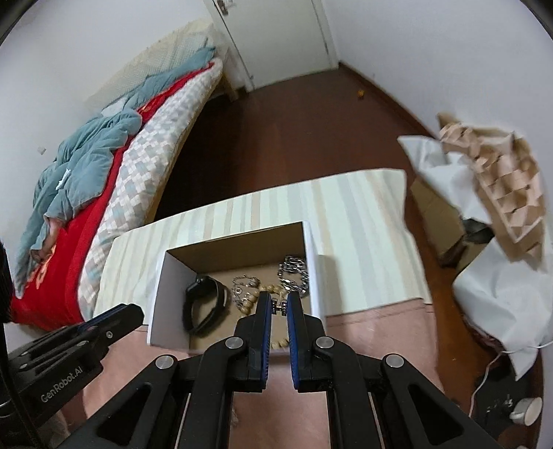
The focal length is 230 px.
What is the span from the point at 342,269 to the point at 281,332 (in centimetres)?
10.1

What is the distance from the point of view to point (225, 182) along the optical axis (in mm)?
1169

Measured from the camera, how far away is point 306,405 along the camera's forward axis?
0.571ft

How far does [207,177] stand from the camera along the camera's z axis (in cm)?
125.1

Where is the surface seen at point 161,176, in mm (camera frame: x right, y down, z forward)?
(-352, -153, 627)

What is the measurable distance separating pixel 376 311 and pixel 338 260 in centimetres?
7.6

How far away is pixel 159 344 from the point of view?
7.85 inches

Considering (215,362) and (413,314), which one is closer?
(215,362)

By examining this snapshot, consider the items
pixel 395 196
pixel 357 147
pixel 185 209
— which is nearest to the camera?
pixel 395 196

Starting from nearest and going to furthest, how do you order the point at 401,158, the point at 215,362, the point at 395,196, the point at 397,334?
1. the point at 215,362
2. the point at 397,334
3. the point at 395,196
4. the point at 401,158

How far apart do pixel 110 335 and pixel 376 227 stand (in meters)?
0.297

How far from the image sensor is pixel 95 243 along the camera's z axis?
1.369 ft

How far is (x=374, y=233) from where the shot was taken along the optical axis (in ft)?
0.866

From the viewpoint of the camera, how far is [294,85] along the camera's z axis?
1752 millimetres

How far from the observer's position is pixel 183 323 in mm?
249

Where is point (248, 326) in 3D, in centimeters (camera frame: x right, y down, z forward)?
(-1.2, 4.2, 8.7)

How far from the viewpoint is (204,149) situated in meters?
1.477

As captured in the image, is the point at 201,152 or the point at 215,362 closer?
the point at 215,362

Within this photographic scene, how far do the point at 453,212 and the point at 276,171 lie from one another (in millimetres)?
812

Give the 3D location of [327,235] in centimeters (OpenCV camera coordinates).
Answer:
(6.5, 1.3, 28.4)

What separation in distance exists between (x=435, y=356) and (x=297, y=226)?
20.7 centimetres

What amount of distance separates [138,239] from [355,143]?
1.039 metres

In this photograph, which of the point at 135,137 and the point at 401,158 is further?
the point at 401,158
